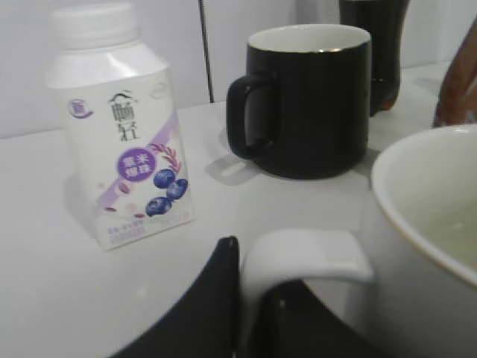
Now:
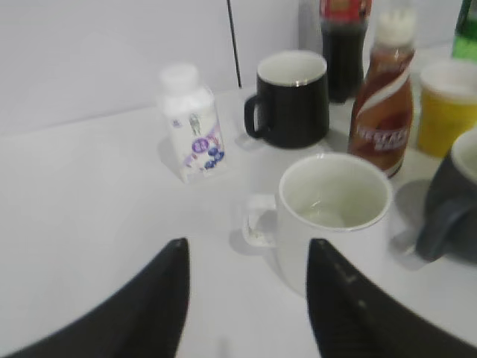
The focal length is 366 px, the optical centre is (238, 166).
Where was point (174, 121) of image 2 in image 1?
[76, 107]
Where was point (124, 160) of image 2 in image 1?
out of view
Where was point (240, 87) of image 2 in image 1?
[212, 103]
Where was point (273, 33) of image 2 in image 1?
[260, 23]
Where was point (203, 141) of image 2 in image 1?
[142, 154]
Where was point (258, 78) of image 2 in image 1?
[251, 50]
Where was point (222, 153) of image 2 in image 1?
[183, 182]
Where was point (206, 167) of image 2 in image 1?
[150, 212]
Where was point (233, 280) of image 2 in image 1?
out of view
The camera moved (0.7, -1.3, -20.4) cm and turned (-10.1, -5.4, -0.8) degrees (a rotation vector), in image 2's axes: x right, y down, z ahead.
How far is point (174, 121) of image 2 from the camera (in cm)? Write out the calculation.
Match in image 1: (76, 107)
Lens distortion: small
Corrected for the turn = (76, 107) rotated by (10.1, 5.4, 0.8) degrees = (111, 40)
Shift in y = 40 - 121 = -81 px
Pixels from centre = 40 - 166 = -126 px
Depth = (focal length · move down - pixels from centre · move ahead) / shift = (366 · (-1.3) - (-126) · (-20.4)) / (-81) = (-475.8 - 2570.4) / (-81) = -3046.2 / (-81) = 37.6 cm
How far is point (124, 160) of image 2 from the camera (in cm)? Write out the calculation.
Match in image 1: out of view, so can't triangulate
Depth ≈ 46.8 cm
